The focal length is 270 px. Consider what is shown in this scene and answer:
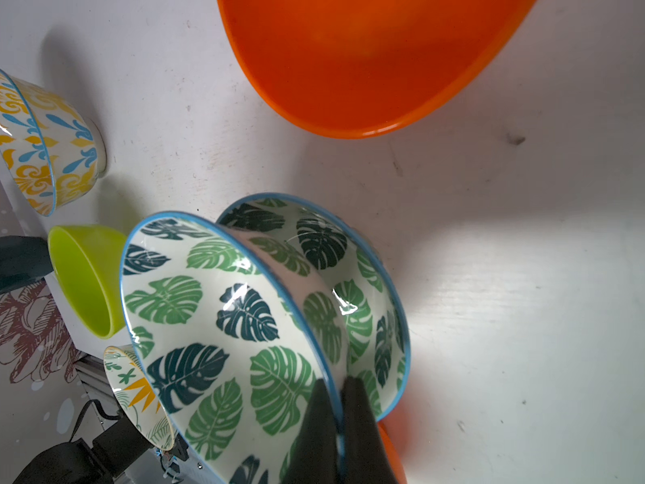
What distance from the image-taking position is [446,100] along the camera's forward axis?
0.075 m

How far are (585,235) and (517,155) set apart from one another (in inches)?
1.67

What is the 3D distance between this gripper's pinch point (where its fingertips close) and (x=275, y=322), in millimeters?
72

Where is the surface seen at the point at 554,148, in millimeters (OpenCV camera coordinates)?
(96, -36, 106)

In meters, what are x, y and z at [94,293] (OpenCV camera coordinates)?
(-0.246, 0.052, 0.308)

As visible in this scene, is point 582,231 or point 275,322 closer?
point 582,231

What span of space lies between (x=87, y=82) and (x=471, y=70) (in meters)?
0.348

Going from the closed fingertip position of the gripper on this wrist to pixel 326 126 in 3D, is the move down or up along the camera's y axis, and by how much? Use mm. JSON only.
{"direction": "up", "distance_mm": 88}

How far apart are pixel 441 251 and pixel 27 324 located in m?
0.802

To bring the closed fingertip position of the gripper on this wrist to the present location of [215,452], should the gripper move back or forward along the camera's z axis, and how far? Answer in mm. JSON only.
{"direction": "forward", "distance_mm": 33}

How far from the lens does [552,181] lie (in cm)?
11.0

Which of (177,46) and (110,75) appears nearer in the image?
(177,46)

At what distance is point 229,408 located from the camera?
14.1 cm

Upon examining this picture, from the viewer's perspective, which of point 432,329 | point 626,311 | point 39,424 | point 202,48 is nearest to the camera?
point 626,311

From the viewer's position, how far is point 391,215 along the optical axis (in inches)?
5.95

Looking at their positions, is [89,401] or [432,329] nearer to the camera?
[432,329]

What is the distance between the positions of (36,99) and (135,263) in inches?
8.66

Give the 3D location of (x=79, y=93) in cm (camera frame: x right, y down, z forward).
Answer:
(-24.6, -14.0, 28.7)

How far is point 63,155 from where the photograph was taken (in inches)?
9.68

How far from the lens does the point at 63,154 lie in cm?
24.6

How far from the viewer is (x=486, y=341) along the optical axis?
143 millimetres

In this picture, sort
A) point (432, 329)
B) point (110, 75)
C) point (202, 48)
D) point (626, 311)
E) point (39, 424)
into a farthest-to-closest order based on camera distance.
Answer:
point (39, 424) → point (110, 75) → point (202, 48) → point (432, 329) → point (626, 311)

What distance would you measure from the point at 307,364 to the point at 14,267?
545 millimetres

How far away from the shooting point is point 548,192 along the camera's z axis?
4.38 inches

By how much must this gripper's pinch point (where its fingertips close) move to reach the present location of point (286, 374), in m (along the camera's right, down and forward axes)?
(-0.025, 0.018, 0.055)

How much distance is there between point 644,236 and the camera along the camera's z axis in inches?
3.92

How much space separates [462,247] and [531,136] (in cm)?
5.4
